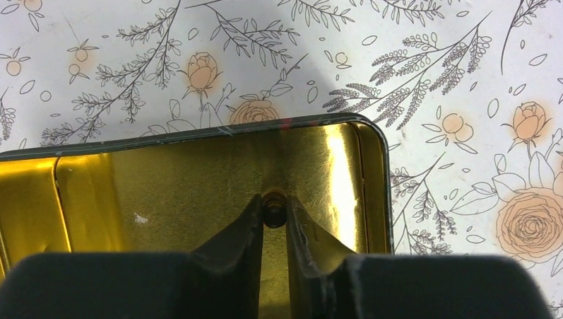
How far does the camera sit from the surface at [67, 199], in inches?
6.5 inches
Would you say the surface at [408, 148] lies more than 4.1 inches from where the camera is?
yes
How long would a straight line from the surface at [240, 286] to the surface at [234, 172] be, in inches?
4.0 inches
